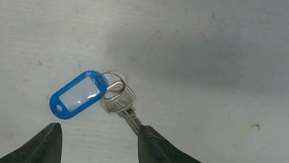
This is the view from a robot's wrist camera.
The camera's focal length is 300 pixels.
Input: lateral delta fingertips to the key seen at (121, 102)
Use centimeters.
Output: 1.4 cm to the right
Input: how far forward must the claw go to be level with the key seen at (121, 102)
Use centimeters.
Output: 5.2 cm
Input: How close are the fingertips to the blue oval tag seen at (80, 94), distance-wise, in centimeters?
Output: 7.4 cm
